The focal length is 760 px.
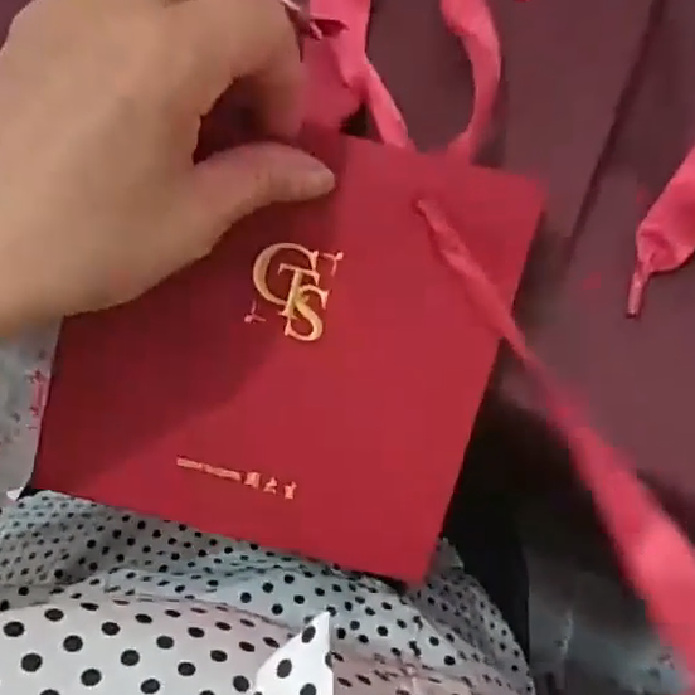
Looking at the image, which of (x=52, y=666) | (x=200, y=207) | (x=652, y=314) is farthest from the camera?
(x=652, y=314)

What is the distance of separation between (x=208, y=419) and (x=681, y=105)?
200mm

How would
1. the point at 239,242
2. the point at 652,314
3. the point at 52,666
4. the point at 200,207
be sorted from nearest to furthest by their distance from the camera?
1. the point at 52,666
2. the point at 200,207
3. the point at 239,242
4. the point at 652,314

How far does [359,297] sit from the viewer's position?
0.826 ft

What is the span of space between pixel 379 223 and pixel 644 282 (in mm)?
97

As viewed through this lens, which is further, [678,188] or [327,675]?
[678,188]

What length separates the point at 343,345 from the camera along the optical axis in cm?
25.4

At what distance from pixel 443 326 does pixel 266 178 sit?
7.3cm

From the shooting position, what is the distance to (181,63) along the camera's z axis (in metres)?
0.181

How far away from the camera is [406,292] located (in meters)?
0.249

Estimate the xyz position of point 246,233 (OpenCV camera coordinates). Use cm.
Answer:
(-3.3, -3.7, 24.9)

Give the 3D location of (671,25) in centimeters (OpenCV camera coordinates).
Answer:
(11.6, -11.5, 28.7)

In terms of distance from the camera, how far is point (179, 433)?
253 mm

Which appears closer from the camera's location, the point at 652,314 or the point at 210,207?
the point at 210,207

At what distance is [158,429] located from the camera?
0.251m

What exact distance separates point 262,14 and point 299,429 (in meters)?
0.126

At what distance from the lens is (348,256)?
25.1cm

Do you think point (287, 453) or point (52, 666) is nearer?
point (52, 666)

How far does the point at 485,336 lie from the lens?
9.69 inches

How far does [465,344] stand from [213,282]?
0.276ft

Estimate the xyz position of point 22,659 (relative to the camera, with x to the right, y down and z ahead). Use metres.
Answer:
(-0.066, 0.063, 0.149)

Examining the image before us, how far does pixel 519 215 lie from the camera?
0.237m

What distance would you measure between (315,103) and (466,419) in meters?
0.115
